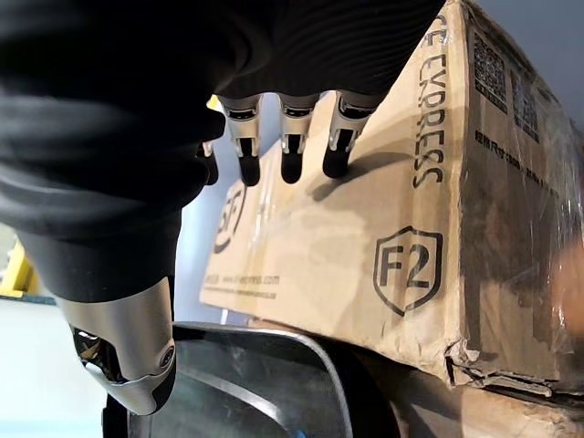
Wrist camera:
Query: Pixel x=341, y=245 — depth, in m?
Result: about 0.166 m
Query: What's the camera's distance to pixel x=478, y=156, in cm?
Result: about 13.5 cm
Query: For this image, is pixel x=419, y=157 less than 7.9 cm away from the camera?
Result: no
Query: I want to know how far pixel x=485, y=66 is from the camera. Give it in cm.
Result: about 15.3 cm
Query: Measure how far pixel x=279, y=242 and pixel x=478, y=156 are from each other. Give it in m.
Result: about 0.134 m
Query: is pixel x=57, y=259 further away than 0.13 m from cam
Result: no
